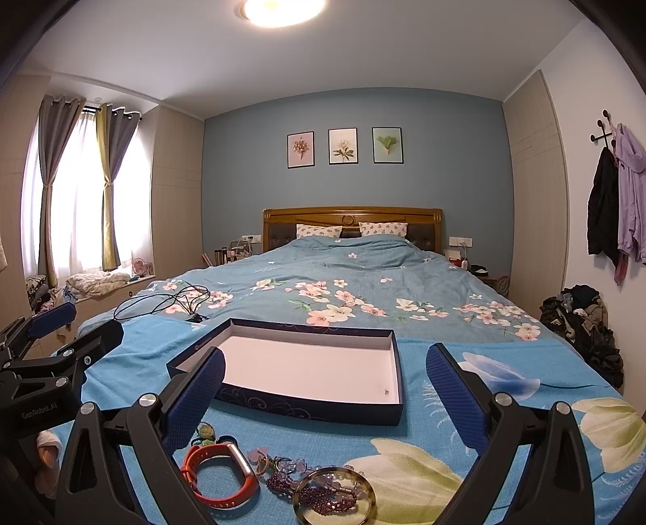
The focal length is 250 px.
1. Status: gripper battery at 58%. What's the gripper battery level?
58%
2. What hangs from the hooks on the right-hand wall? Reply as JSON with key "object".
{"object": "clothes"}
3. Please compute the straight-line distance between the blue cloth located at (133, 363) and the shallow navy box located at (306, 408). Give it in metres. Leave out the unit.
0.30
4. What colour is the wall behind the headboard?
The wall is greyish blue.
5. How much extra depth does the blue cloth located at (133, 363) have over the shallow navy box located at (306, 408) (metres)? Leave out the unit.
0.06
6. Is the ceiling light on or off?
The ceiling light is on.
